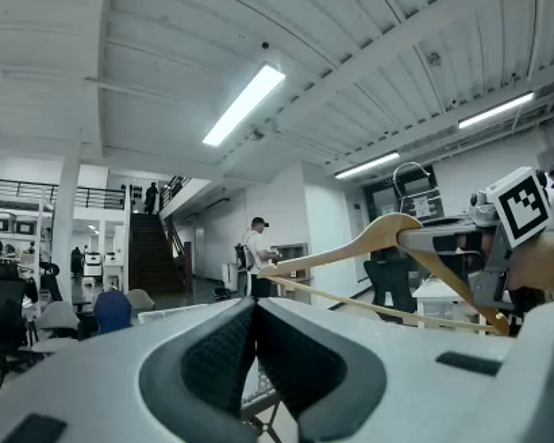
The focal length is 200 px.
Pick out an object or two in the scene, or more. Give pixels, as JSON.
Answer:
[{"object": "hanger", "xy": [383, 238]}]

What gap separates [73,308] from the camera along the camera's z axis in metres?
1.75

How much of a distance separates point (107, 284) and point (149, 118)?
3.59 m

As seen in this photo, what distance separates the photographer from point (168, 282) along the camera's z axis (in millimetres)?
4348

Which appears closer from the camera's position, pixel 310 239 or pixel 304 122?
pixel 304 122

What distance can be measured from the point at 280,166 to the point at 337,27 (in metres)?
2.73

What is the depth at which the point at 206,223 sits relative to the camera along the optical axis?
573.7 centimetres

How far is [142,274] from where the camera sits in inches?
158.08

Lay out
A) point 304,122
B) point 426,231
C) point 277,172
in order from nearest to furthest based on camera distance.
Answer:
point 426,231
point 304,122
point 277,172

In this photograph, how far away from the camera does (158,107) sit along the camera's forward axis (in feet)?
5.71

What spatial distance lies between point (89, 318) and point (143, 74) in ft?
8.35

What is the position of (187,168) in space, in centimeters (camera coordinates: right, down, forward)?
(-147.3, -87.2, 306.5)

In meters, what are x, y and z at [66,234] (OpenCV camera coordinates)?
(-2.597, 0.242, 1.782)

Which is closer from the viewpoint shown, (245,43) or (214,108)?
(245,43)

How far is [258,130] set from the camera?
7.220ft

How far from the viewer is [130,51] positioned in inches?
40.02

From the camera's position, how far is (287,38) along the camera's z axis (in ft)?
3.99

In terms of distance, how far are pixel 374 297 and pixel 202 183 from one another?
3.47m
